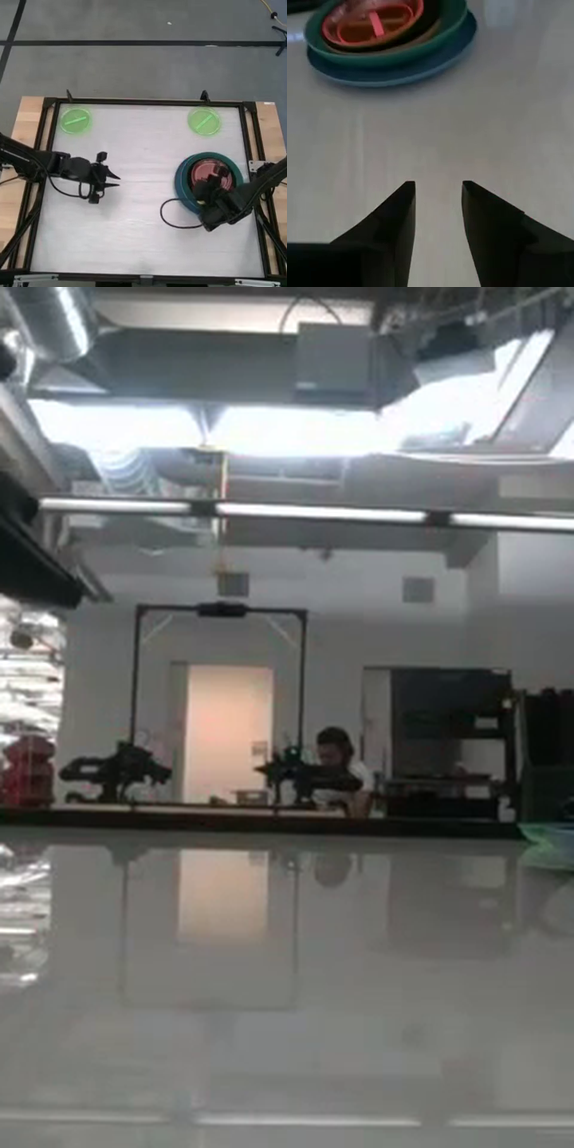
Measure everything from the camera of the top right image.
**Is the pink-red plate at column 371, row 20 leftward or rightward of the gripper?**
left

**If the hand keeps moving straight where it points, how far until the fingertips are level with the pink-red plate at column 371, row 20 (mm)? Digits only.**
341

